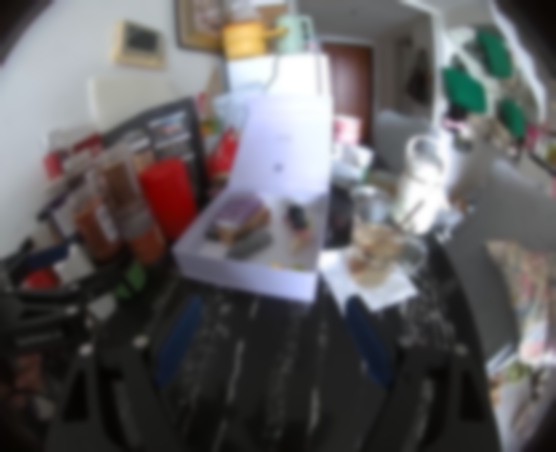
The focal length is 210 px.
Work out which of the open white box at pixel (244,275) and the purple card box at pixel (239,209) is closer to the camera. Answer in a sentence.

Of the open white box at pixel (244,275) and the purple card box at pixel (239,209), the camera is closer to the open white box.

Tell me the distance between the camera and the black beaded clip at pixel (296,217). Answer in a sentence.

The distance from the camera to the black beaded clip at pixel (296,217) comes out to 35.2 centimetres.

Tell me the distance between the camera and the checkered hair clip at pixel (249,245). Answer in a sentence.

The distance from the camera to the checkered hair clip at pixel (249,245) is 35.5 centimetres.

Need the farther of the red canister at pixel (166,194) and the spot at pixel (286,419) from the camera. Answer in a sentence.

Of the red canister at pixel (166,194) and the spot at pixel (286,419), the more remote from the camera is the red canister at pixel (166,194).

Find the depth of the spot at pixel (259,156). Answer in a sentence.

Seen from the camera, the spot at pixel (259,156) lies at a depth of 46.9 centimetres.

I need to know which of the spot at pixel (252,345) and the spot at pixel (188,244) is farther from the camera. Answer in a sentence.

Between the spot at pixel (252,345) and the spot at pixel (188,244), the greater distance from the camera belongs to the spot at pixel (188,244).

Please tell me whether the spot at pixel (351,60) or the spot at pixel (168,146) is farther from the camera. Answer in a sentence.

Given the spot at pixel (351,60) and the spot at pixel (168,146), the farther one from the lens is the spot at pixel (351,60).

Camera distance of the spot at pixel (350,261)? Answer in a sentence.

The distance between the lens and the spot at pixel (350,261) is 30.2 centimetres.

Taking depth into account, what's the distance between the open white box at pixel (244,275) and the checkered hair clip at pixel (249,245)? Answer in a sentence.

Measured in 3D, the distance from the open white box at pixel (244,275) to the checkered hair clip at pixel (249,245) is 7.1 centimetres.

